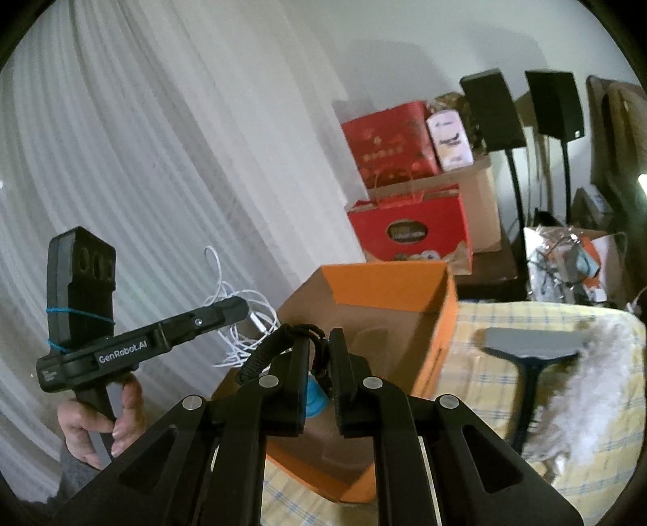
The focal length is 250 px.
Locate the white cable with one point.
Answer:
[259,323]

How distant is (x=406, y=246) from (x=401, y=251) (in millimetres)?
23

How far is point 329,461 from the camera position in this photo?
235 millimetres

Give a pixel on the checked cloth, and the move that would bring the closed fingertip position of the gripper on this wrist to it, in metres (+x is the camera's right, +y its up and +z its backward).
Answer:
(485, 319), offset (0.238, -0.037, -0.162)

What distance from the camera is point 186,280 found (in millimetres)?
457

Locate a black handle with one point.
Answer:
(528, 396)

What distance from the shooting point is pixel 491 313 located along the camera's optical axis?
292mm

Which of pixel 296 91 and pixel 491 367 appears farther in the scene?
pixel 296 91

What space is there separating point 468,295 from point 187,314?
0.69 m

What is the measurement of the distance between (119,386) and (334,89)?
92.6 cm

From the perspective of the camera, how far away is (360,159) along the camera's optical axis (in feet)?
2.10

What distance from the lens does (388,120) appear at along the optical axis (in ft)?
1.77

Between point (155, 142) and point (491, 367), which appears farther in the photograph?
point (155, 142)

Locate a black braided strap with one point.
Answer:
[262, 356]

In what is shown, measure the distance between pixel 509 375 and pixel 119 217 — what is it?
65.9 cm

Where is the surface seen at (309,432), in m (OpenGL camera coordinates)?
(-0.011, -0.221, -0.283)

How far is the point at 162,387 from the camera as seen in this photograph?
43.4 cm

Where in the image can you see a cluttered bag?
(565, 258)

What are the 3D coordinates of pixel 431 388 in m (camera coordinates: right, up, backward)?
(0.132, -0.138, -0.242)

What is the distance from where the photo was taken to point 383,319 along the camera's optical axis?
394mm

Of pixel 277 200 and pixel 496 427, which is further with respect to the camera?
pixel 277 200

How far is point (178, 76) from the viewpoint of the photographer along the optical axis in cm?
29.8
